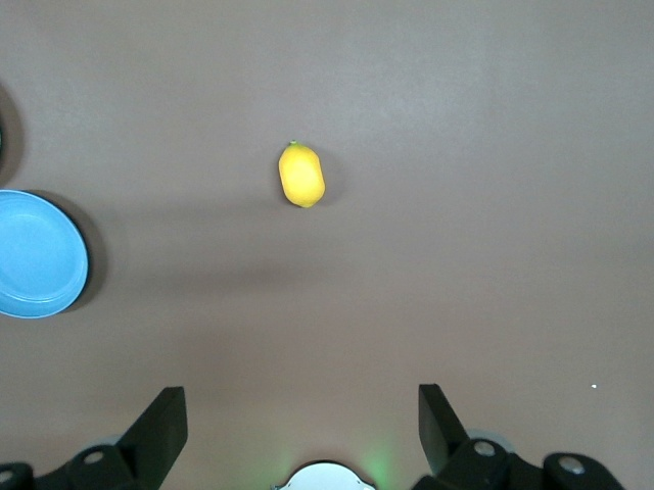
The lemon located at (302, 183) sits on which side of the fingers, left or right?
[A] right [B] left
B
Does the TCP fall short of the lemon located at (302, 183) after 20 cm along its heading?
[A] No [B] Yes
B
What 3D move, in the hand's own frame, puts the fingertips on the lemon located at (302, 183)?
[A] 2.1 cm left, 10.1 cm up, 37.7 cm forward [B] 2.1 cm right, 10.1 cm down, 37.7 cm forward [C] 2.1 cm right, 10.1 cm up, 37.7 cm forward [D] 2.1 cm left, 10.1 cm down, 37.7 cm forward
A
